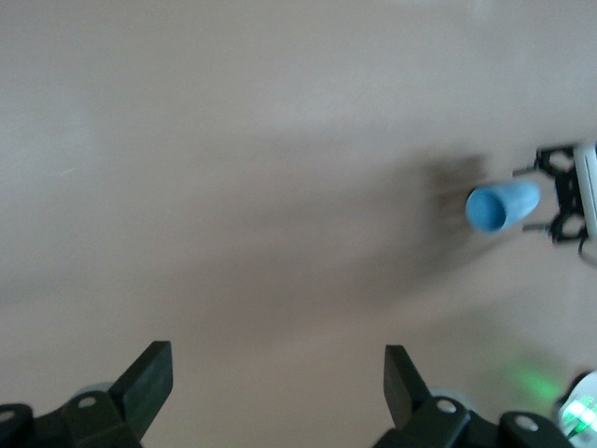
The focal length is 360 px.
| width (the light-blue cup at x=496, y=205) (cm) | 6.9 |
